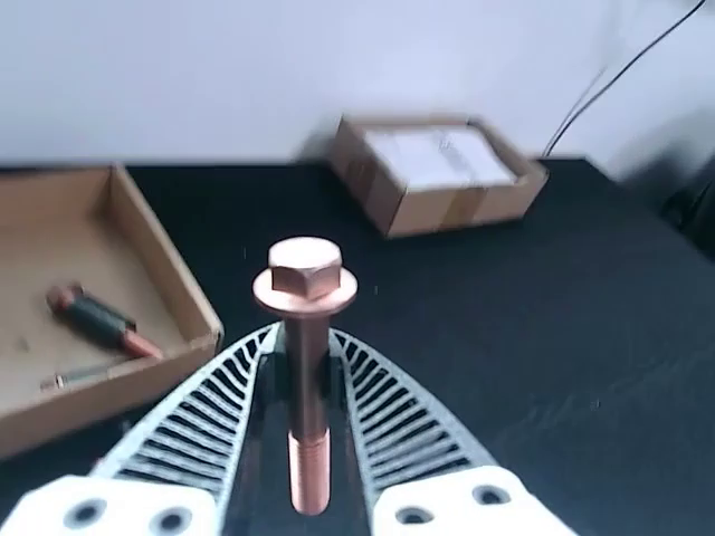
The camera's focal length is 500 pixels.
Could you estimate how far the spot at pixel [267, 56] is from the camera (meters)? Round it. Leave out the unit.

0.53

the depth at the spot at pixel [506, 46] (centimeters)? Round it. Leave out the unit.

66

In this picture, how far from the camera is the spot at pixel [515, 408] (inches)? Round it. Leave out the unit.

15

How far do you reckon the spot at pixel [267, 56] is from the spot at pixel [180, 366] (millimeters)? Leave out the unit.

351

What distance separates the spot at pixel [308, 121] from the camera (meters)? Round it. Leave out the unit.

0.59

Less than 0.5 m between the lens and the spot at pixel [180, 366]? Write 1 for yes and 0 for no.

1

